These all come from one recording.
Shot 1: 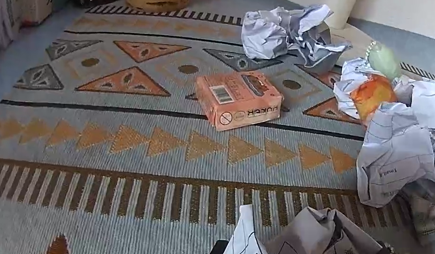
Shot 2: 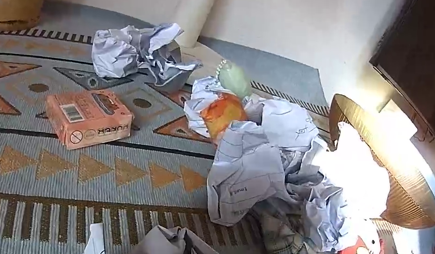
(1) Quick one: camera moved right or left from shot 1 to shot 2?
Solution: right
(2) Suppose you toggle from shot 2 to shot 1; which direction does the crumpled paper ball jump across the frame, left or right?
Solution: right
